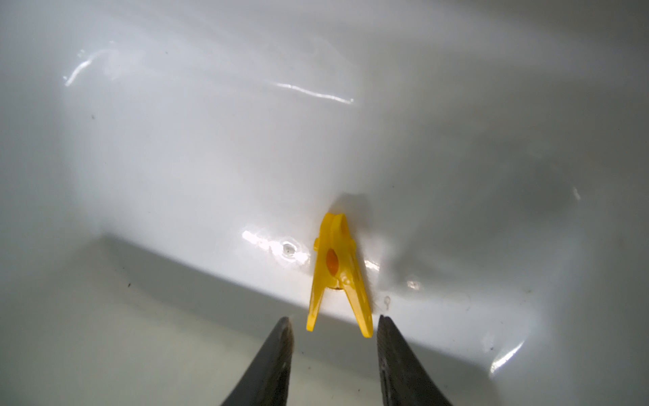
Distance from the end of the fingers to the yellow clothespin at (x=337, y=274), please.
I'd put it at 0.9 in.
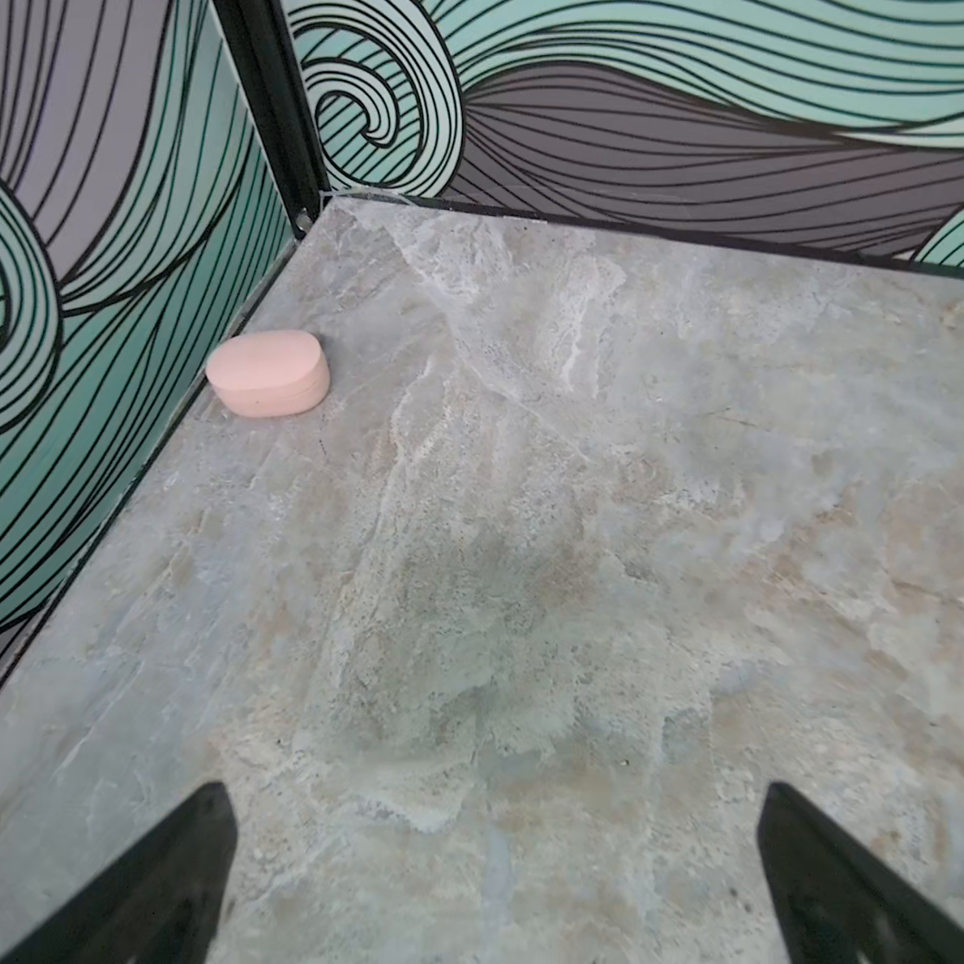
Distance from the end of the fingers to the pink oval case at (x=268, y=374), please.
I'd put it at 9.5 in.
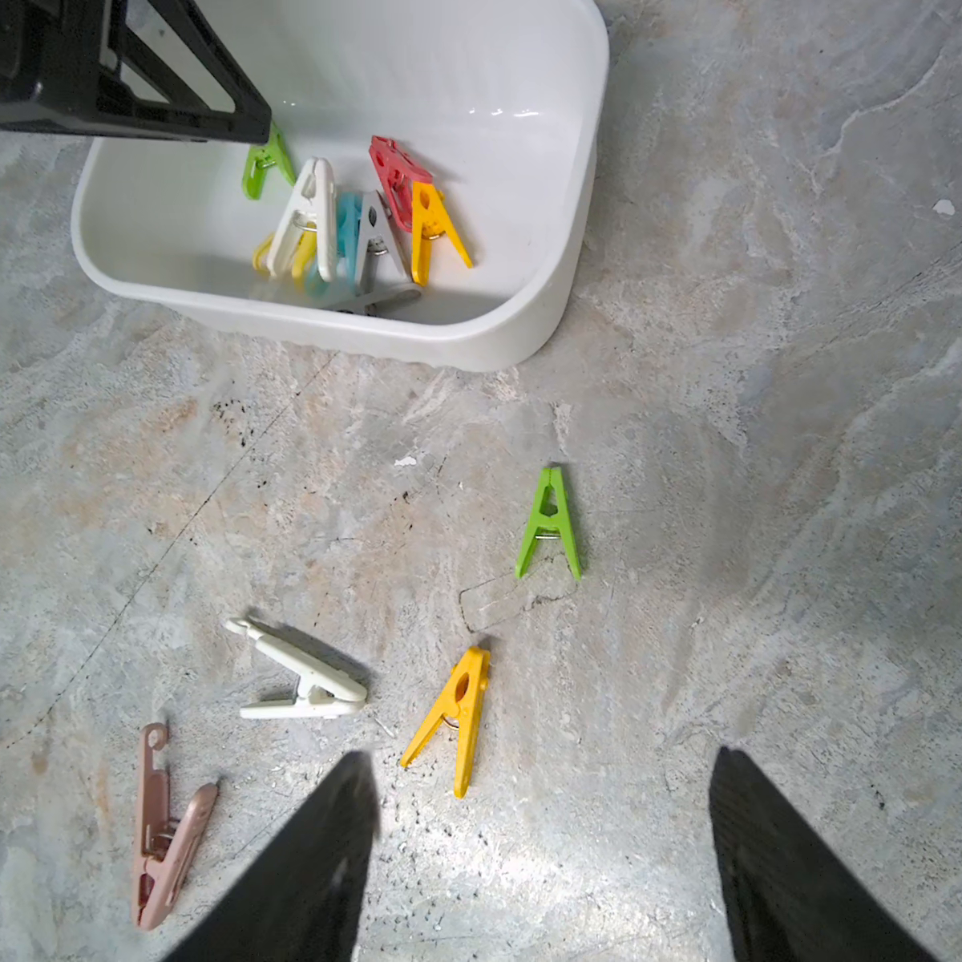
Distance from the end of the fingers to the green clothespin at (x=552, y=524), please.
I'd put it at 5.9 in.
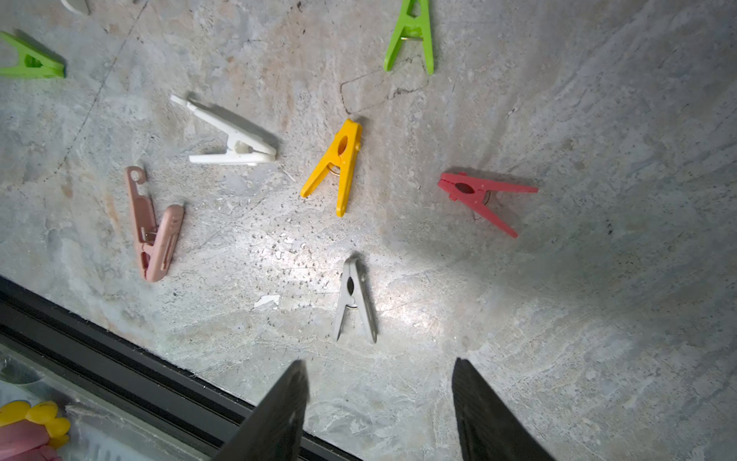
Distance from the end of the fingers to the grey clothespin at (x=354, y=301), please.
I'd put it at 3.4 in.
